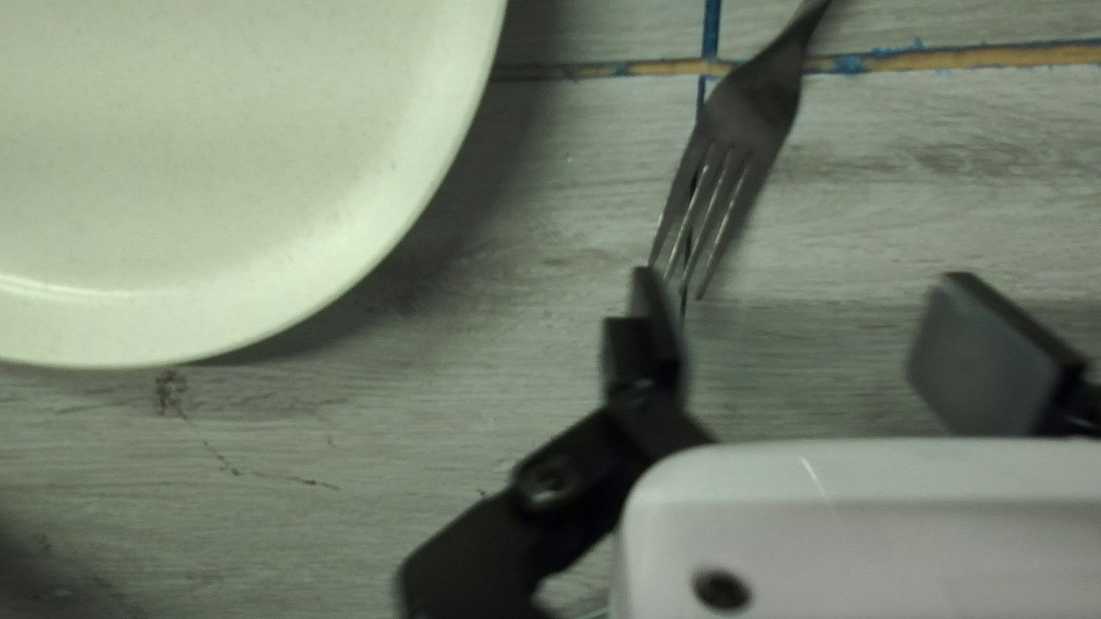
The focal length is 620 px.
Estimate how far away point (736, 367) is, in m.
0.21
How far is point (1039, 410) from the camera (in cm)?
11.7
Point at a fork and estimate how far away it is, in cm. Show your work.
Position in the image: (752, 116)
Opposite edges: (693, 131), (771, 167)
Apparent size = √((771 − 693)² + (167 − 131)²) = 86 px
True size ≈ 2.5 cm
Distance = focal length × true size ÷ apparent size = 620 × 2.5 ÷ 86 = 18.0 cm
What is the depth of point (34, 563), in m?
0.27
